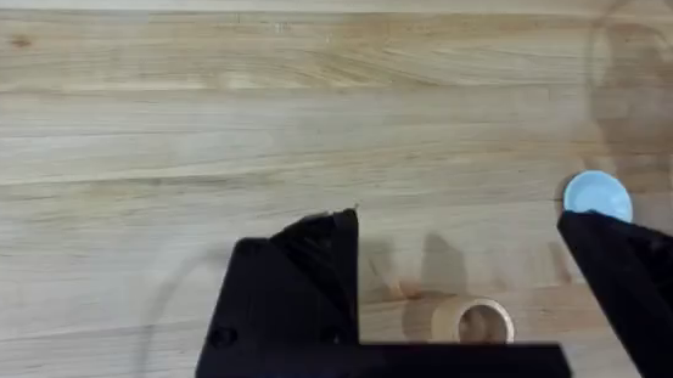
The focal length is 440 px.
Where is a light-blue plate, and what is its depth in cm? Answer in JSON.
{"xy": [596, 193], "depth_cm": 48.7}
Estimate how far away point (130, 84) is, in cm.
44.8
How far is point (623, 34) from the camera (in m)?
0.55
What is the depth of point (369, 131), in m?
0.47
